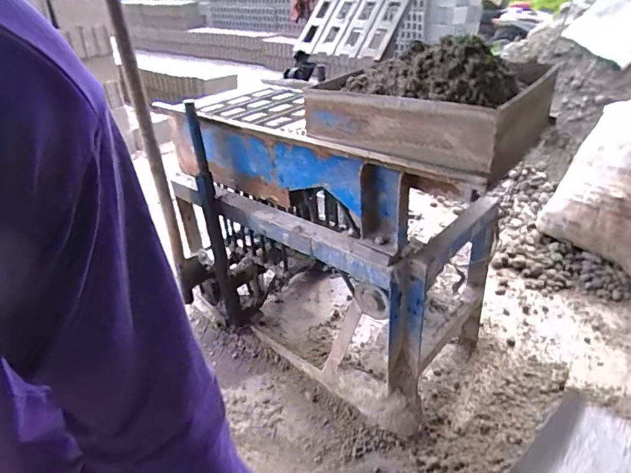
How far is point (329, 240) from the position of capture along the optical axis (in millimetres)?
1110

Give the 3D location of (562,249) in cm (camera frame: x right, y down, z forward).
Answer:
(115.8, 6.1, 198.2)

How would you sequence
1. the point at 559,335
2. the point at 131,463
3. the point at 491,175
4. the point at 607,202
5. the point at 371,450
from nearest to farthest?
the point at 131,463, the point at 491,175, the point at 371,450, the point at 559,335, the point at 607,202

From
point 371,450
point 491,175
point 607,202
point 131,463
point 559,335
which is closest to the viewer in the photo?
point 131,463

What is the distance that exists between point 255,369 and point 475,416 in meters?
0.747

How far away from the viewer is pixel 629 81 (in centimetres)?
230.3

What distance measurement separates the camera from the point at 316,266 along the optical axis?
189.5cm

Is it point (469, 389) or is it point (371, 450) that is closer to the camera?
point (371, 450)

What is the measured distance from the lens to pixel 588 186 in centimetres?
185.0

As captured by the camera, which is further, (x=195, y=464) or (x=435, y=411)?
(x=435, y=411)

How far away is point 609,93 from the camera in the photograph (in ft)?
7.728

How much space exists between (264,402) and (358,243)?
2.211 ft

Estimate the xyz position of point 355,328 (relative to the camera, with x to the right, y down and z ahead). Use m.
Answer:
(0.156, 0.356, 1.653)

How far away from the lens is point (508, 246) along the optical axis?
2.065 metres

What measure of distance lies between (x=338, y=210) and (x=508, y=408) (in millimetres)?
923

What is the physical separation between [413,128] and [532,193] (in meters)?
1.796

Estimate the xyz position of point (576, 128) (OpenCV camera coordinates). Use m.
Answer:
(1.497, -0.618, 2.431)

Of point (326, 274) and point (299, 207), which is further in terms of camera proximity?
point (326, 274)

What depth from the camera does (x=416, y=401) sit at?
1.176 m

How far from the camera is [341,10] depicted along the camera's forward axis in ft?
5.279

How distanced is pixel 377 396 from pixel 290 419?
303 mm

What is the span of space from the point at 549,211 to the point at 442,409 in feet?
4.060

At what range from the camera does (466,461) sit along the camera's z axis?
3.775 ft
